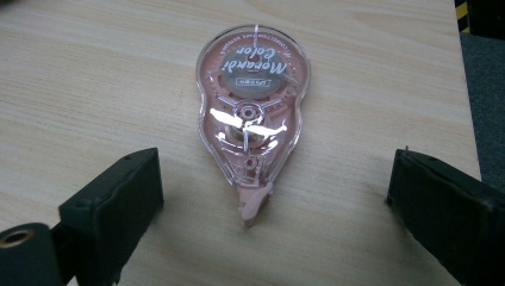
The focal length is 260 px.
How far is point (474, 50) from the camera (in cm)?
105.2
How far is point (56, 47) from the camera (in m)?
0.141
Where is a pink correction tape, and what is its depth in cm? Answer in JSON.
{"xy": [253, 67], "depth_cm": 11.5}
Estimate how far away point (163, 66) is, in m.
0.134
